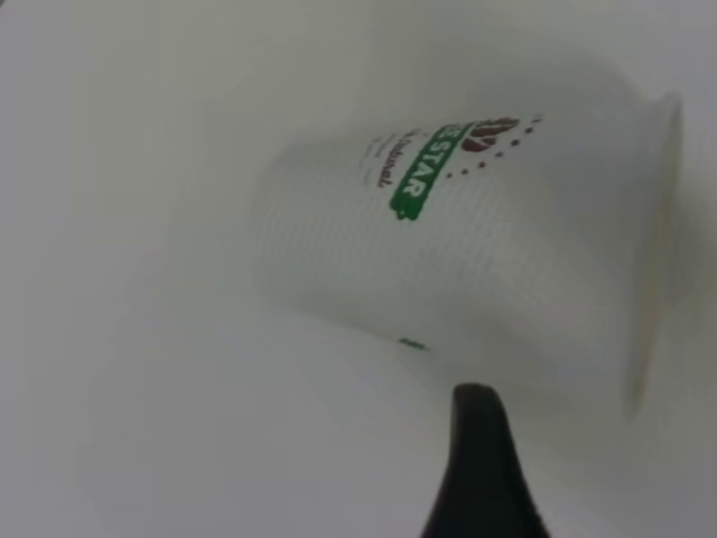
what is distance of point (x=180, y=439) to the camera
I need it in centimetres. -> 32.3 centimetres
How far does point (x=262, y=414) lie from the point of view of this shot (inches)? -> 12.1 inches
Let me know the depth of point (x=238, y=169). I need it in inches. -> 11.8 inches
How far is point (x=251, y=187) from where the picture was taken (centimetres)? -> 29.8 centimetres
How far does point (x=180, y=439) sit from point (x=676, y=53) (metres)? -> 0.260 metres
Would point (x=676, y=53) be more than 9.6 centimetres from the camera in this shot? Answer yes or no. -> yes
